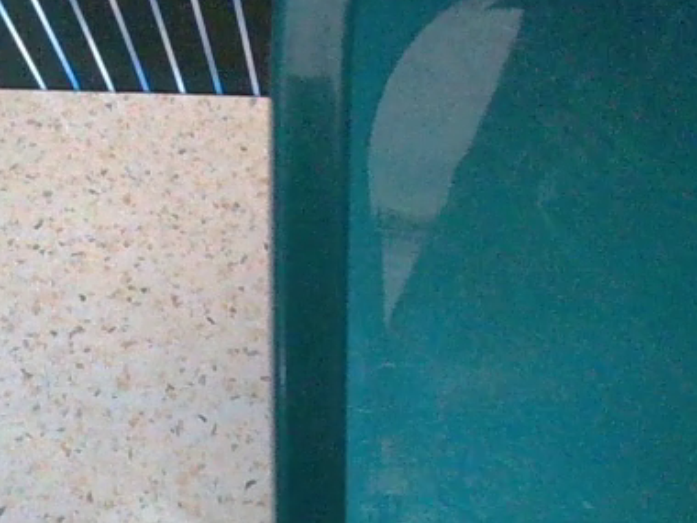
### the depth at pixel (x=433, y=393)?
Depth: 13.1 centimeters.

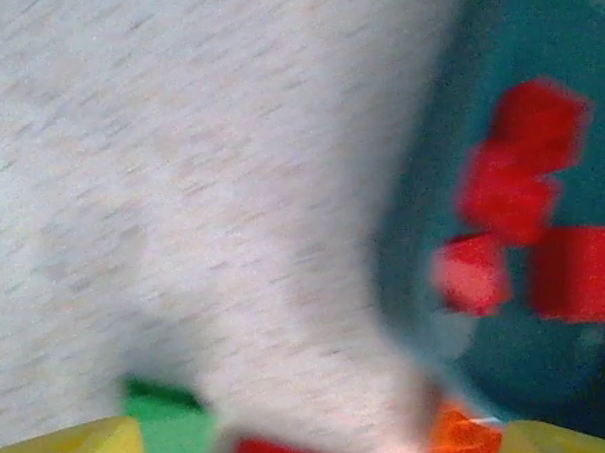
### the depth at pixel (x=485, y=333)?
Depth: 24.9 centimeters.

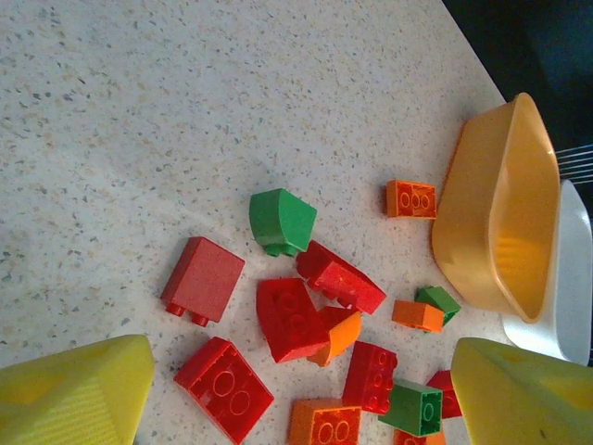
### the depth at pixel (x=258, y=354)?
Depth: 23.1 centimeters.

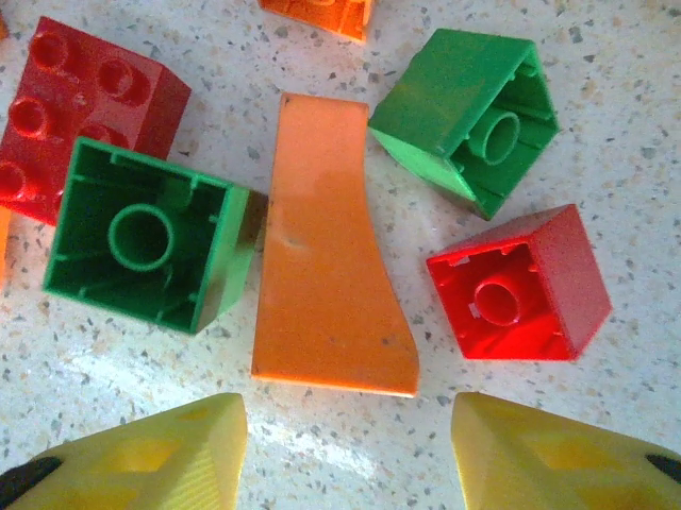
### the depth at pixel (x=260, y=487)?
Depth: 13.0 centimeters.

